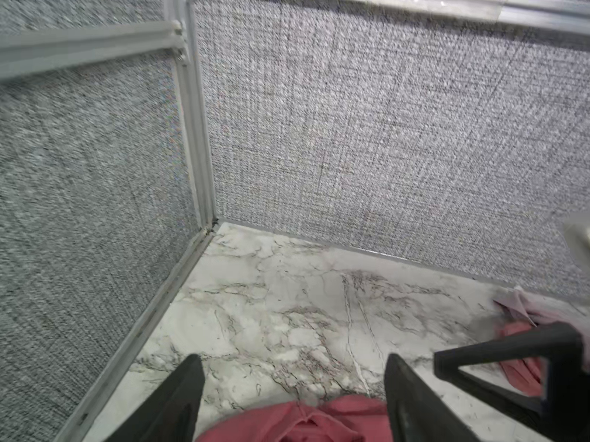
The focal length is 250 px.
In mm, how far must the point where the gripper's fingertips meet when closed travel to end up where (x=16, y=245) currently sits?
364

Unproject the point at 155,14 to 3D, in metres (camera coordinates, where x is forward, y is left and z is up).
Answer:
(0.410, 0.230, 0.317)

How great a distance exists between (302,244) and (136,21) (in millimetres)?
501

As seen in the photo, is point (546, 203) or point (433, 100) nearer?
point (433, 100)

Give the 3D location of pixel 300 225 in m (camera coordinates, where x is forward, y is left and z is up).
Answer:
(0.671, -0.016, -0.012)

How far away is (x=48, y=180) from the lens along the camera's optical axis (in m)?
0.295

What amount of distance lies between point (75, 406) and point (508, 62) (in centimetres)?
85.8

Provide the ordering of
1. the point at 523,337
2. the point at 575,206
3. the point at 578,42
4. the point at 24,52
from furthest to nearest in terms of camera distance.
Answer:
the point at 575,206
the point at 578,42
the point at 24,52
the point at 523,337

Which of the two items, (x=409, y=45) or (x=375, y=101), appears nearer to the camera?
(x=409, y=45)

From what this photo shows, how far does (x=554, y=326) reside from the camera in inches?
5.45

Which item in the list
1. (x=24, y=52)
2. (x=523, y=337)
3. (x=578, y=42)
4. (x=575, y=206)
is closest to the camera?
(x=523, y=337)

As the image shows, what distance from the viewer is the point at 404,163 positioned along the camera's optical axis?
534 millimetres

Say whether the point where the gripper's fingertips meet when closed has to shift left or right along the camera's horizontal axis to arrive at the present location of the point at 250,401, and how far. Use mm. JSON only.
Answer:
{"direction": "left", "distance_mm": 66}

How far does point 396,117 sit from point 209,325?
1.678ft

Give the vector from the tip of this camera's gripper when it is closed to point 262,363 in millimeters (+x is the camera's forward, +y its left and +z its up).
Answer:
(321, 52, -174)

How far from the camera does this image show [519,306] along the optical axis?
1.675 feet

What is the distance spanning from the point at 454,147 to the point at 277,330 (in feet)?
1.571

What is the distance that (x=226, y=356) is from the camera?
0.415m

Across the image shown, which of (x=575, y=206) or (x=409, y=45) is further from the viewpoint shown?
(x=575, y=206)

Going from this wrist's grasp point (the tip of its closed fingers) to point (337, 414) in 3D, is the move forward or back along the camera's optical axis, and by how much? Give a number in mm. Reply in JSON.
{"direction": "forward", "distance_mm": 265}

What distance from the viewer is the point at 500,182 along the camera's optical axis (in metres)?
0.519

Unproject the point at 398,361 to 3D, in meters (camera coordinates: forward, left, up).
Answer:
(0.087, -0.036, -0.046)

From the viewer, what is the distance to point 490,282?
2.030 feet

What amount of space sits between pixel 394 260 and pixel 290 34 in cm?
51.4

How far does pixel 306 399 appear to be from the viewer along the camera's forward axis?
384mm

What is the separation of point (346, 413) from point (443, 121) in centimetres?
50.0

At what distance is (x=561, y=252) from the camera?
1.885 feet
